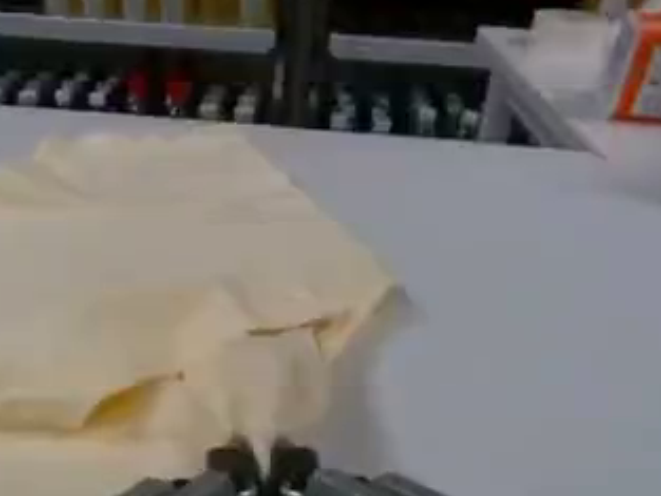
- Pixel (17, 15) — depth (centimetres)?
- 125.0 cm
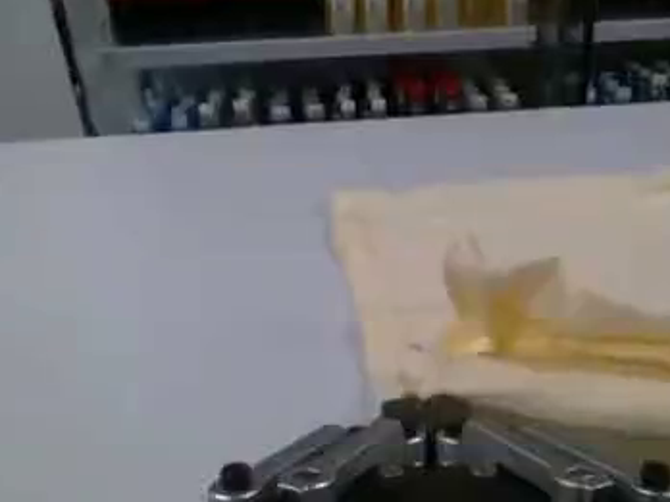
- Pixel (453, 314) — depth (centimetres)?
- 31.8 cm
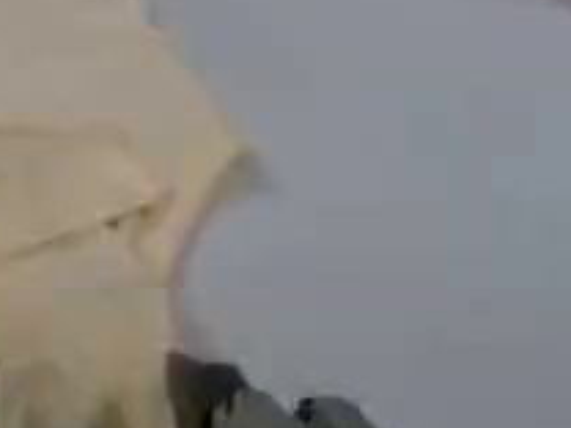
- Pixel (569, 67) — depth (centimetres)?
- 55.8 cm
